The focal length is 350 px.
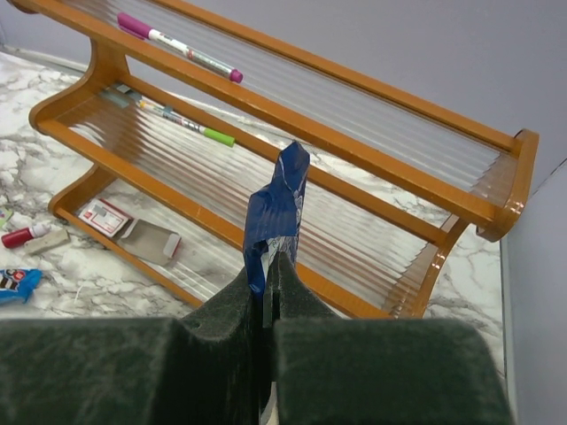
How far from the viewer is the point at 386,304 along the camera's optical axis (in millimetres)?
477

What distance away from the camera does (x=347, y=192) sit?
1.322 feet

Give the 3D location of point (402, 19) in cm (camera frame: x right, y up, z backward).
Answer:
(16.8, 27.9, -49.4)

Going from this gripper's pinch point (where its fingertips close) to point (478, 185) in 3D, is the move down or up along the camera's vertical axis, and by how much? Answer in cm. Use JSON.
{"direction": "up", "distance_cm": 3.9}

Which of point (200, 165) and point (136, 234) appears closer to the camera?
point (136, 234)

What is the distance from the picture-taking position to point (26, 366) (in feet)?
0.10

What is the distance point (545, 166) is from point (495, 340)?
12.43 inches

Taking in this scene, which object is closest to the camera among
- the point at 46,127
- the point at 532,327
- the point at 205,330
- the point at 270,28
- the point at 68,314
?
the point at 205,330

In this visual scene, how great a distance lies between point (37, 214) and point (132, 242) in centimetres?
16.4

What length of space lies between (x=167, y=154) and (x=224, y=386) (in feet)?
1.97

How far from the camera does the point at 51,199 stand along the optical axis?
0.50m

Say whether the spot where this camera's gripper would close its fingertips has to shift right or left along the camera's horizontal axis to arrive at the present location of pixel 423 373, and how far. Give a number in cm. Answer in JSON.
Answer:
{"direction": "right", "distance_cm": 1.9}

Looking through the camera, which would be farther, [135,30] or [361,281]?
[361,281]

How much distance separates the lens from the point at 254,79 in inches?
11.64

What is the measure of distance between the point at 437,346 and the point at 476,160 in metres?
0.27

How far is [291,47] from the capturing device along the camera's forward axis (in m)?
0.33

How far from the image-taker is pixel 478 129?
0.917ft

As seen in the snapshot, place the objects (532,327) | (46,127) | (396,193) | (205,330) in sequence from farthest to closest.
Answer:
(396,193), (532,327), (46,127), (205,330)

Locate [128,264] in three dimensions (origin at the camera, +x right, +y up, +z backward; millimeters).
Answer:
(-222, -71, -493)

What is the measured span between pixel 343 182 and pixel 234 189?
0.24 meters

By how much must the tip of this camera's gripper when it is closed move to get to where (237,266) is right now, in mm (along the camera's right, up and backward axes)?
(-62, -57, -359)

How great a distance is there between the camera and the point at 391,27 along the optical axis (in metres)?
0.51

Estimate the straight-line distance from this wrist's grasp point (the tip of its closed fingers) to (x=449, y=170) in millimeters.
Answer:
173

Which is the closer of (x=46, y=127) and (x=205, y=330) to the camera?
(x=205, y=330)

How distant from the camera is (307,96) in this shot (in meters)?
0.29

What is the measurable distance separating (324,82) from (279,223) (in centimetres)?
21.0

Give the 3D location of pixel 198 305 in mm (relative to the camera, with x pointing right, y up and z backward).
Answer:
(-112, -116, -446)
